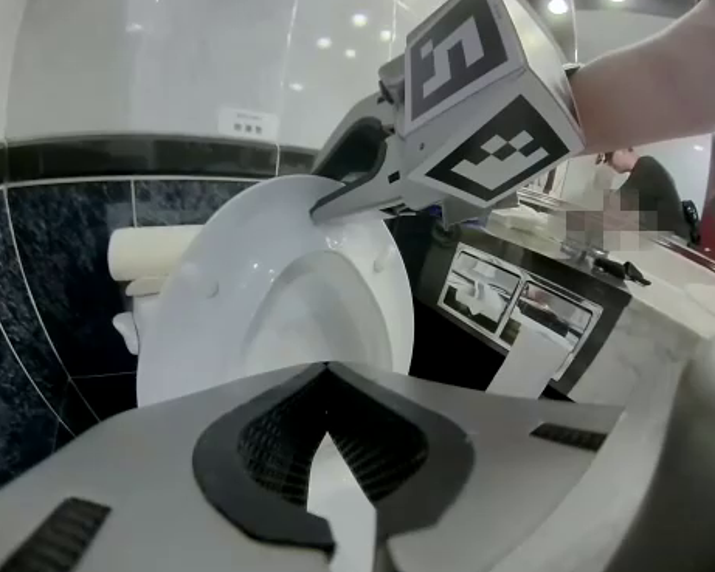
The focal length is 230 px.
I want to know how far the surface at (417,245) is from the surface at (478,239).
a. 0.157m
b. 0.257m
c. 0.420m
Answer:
a
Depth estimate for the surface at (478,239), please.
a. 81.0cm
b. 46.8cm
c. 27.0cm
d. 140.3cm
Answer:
b
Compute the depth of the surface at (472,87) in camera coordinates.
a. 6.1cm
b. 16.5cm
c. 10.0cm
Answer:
a
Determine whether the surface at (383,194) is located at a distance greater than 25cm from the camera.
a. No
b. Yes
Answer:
a
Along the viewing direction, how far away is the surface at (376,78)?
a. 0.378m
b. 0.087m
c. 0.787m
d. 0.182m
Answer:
a
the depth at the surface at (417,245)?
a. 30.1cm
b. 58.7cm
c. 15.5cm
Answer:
b
